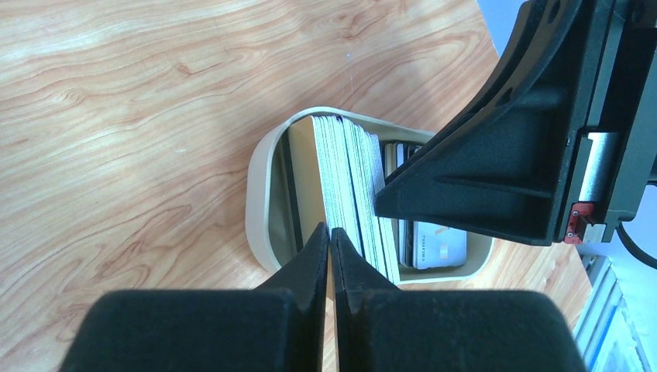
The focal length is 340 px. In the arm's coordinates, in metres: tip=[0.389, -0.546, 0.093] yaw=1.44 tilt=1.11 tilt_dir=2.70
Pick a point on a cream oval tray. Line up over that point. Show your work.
Cream oval tray: at (256, 201)
Going straight down, the gripper lands at: (287, 231)
Error right in the picture: about -0.020 m
Error up in the picture: about 0.015 m
Picture right, in the arm's axes = (cos(yaw), sin(yaw)) = (cos(1.44), sin(1.44)) = (0.130, 0.991)
Picture up, in the arm's axes = (-sin(yaw), cos(yaw)) = (-0.991, 0.130)
Move = error right * picture right + error up * picture up = -0.020 * (0.130, 0.991) + 0.015 * (-0.991, 0.130) = (-0.017, -0.018) m
Target = tip + move = (0.389, -0.546) + (-0.017, -0.018) = (0.372, -0.564) m
Length of the move = sqrt((-0.017)^2 + (-0.018)^2) = 0.025 m
Lined up before the move (within 0.02 m)? 0.025 >= 0.02, so no
